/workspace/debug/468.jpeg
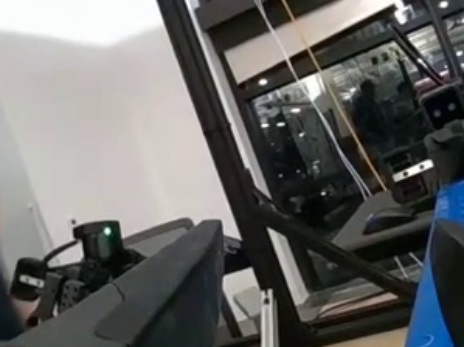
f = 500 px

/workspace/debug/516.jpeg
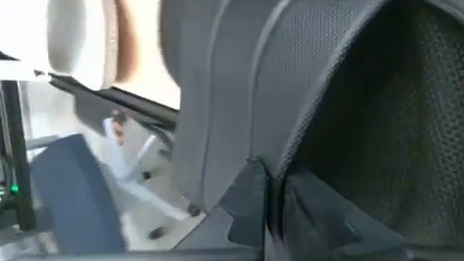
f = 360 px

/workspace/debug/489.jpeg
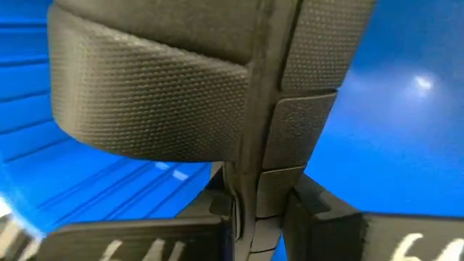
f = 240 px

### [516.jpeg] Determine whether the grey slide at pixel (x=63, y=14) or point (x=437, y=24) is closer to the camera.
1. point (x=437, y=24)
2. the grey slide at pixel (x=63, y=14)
1

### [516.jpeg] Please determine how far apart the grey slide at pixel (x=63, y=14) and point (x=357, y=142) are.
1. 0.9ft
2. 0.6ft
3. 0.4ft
1

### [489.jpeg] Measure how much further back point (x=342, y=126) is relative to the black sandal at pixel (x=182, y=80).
0.7ft.

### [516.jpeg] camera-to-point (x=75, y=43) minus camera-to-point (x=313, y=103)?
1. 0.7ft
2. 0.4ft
1

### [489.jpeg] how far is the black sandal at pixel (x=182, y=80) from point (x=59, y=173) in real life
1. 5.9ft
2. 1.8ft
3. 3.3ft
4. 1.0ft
4

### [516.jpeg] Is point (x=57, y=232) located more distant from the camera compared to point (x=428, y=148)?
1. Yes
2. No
1

